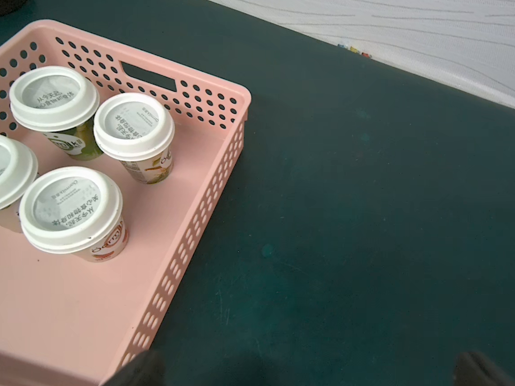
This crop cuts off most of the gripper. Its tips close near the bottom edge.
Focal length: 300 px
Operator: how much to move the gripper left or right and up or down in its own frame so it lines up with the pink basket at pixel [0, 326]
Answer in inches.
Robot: 10.7 inches left, 5.1 inches down
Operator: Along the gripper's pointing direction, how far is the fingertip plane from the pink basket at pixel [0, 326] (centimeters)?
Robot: 13.0 centimeters
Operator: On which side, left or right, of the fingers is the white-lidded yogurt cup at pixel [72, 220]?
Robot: Left
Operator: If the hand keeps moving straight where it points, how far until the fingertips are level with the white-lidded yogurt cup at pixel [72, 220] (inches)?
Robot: 6.2 inches
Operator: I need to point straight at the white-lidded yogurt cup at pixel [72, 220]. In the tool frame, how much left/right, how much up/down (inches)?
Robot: 7.8 inches left, 1.6 inches down
